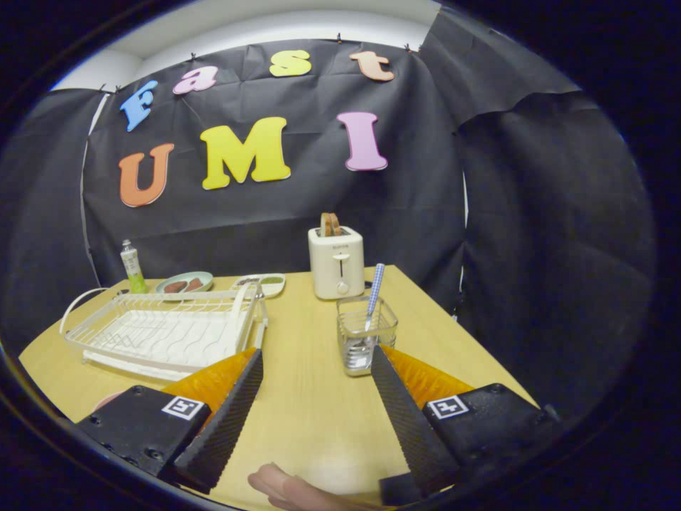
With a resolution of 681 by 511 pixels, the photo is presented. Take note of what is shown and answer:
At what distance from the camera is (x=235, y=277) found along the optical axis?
2.429 ft

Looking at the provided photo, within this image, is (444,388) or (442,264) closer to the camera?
(444,388)

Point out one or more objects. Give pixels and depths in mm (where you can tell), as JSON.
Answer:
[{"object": "spoon", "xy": [376, 289], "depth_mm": 335}, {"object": "clear square basket", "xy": [366, 333]}, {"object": "green-capped bottle", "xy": [131, 268], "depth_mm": 501}, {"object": "cream toaster", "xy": [336, 262], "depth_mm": 514}, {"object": "wooden table", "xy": [306, 419], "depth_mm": 204}, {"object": "white wire dish rack", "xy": [165, 330]}]

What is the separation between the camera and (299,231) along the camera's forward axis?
81.7cm

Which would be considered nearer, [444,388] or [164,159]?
[444,388]

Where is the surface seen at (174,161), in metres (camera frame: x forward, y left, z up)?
(0.659, 0.651, 0.446)

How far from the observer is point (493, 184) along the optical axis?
64.8cm

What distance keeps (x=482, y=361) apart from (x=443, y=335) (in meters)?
0.107

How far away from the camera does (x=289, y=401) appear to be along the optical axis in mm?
235

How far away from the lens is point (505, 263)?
2.151ft

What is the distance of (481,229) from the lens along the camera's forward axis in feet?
2.536

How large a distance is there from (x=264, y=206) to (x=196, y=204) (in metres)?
0.277

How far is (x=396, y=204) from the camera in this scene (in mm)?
844

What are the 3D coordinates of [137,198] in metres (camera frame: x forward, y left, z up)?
(0.648, 0.849, 0.293)

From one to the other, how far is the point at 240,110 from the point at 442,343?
41.87 inches

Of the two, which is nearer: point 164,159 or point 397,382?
point 397,382

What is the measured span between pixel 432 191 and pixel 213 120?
949mm

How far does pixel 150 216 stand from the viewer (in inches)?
26.96
